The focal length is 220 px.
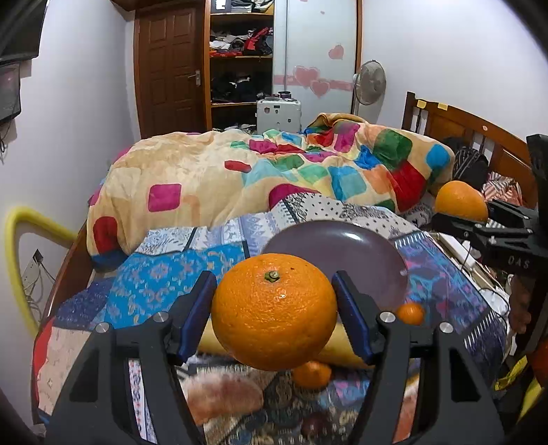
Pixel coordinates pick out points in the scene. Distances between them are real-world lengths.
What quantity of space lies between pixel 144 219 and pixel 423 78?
188.7 centimetres

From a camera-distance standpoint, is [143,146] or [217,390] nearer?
[217,390]

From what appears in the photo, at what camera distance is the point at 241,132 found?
0.96 m

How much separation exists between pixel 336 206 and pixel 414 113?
4.914ft

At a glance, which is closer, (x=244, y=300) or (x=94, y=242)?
(x=244, y=300)

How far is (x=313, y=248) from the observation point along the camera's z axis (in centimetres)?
30.2

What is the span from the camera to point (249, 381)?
14.8 cm

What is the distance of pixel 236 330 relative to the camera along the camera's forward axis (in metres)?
0.08

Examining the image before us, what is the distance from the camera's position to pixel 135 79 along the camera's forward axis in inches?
66.59

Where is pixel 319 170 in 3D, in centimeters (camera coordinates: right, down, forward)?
(13.1, -15.2, 60.4)

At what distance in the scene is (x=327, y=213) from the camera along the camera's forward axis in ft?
1.47

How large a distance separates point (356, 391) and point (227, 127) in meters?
2.31

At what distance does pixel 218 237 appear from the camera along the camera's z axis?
437 millimetres

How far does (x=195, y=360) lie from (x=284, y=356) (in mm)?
153

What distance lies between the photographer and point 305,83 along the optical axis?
5.709 feet

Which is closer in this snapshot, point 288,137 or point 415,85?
point 288,137

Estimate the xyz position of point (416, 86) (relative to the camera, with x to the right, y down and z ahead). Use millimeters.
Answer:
(1107, -1053, 1142)

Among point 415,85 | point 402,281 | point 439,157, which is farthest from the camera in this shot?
point 415,85

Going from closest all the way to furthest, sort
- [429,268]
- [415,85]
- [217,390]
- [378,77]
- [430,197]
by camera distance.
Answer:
[217,390] < [429,268] < [430,197] < [415,85] < [378,77]

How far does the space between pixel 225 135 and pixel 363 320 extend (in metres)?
0.94

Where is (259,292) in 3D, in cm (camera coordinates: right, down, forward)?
(-0.6, 3.0, 9.0)

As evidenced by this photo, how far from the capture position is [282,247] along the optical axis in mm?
297

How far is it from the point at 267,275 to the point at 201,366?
0.504 feet
